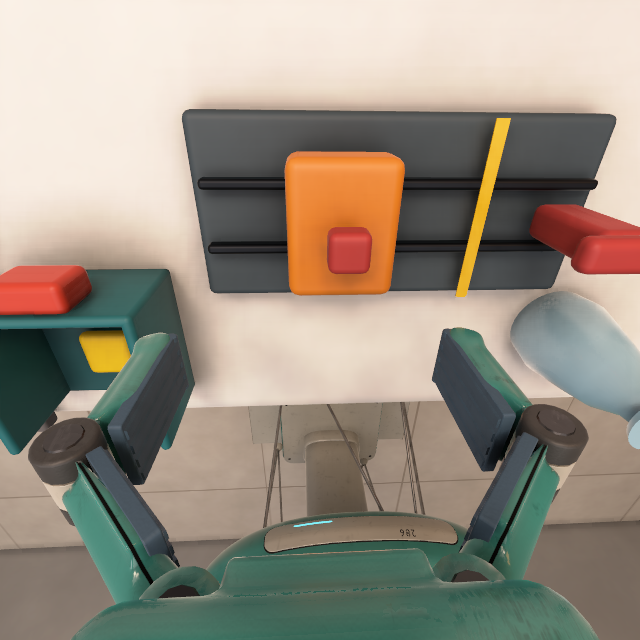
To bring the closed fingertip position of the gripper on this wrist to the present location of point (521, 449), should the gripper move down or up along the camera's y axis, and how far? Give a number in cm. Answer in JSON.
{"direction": "down", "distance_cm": 1.7}

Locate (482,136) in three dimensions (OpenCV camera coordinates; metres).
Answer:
(0.075, -0.085, 0.163)

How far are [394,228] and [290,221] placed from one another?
44 mm

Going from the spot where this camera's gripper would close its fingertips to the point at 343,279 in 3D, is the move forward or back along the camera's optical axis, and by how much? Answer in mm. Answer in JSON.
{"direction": "forward", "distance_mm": 24}

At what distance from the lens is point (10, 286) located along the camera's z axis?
0.152 metres

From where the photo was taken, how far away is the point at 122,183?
0.182 meters

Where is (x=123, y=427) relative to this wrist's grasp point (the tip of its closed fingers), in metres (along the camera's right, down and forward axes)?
(-0.047, 0.014, -0.045)

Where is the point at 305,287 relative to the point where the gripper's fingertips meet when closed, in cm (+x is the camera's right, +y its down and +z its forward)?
(-0.4, -2.9, 2.5)

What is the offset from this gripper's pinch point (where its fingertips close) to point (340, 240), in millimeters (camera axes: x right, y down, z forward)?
(10, -42, -10)

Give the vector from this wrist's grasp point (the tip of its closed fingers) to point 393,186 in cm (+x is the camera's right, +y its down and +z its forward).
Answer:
(3.2, -6.7, 0.4)

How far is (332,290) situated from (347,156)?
0.184 ft

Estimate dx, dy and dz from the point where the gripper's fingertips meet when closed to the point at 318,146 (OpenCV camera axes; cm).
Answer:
(0.2, -9.3, 2.6)

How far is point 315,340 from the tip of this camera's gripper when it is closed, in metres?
0.103

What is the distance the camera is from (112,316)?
15.9cm

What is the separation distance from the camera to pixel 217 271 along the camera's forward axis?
0.191 metres

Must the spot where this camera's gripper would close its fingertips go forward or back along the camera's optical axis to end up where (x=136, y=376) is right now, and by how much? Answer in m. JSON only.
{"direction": "back", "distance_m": 0.031}

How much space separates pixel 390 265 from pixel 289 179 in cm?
5.7

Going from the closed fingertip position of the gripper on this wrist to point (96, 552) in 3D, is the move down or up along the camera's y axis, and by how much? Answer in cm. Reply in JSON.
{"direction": "down", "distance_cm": 3.4}

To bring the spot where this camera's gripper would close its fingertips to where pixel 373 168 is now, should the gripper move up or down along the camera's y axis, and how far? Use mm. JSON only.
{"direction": "up", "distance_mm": 72}

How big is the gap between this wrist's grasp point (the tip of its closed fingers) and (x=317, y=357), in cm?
11.1
